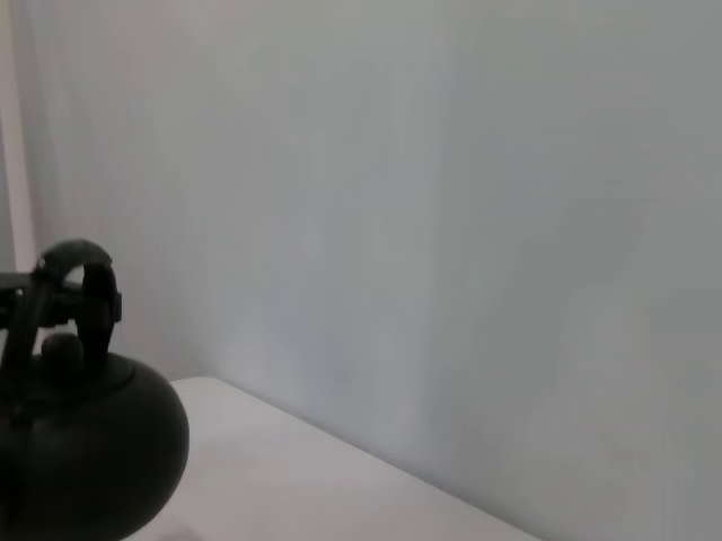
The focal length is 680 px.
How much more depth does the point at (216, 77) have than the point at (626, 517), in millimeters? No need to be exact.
281 mm.

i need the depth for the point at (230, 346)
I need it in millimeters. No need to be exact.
811 mm.

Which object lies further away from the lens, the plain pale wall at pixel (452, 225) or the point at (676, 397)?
The plain pale wall at pixel (452, 225).

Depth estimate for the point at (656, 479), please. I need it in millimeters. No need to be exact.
447 mm.

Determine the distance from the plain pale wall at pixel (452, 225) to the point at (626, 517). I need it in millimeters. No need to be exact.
241 mm.

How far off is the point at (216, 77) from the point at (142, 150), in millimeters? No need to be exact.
205 mm.

